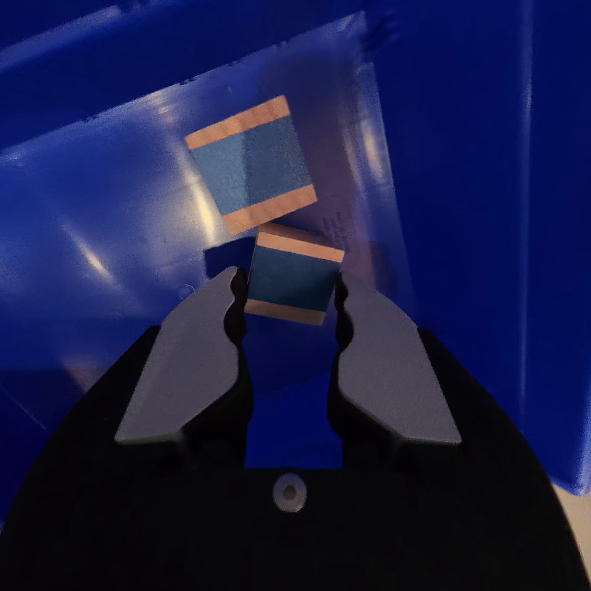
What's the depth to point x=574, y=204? 3.0 in
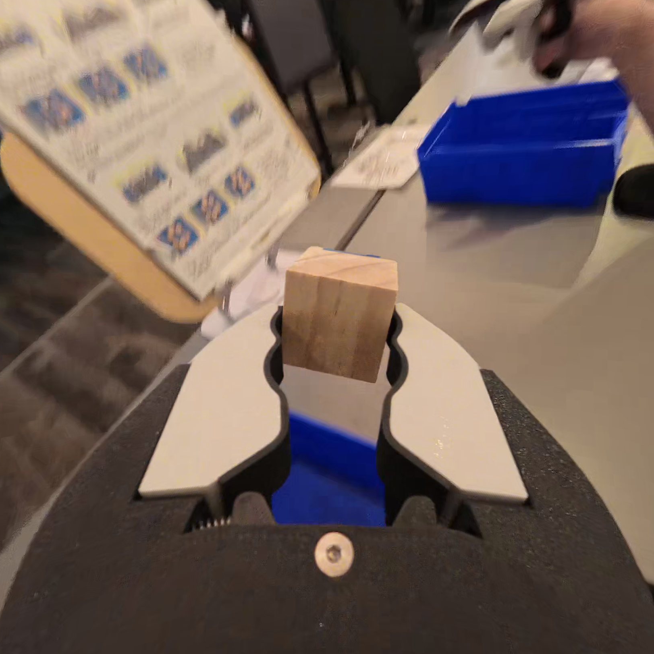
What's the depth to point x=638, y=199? 17.4 in
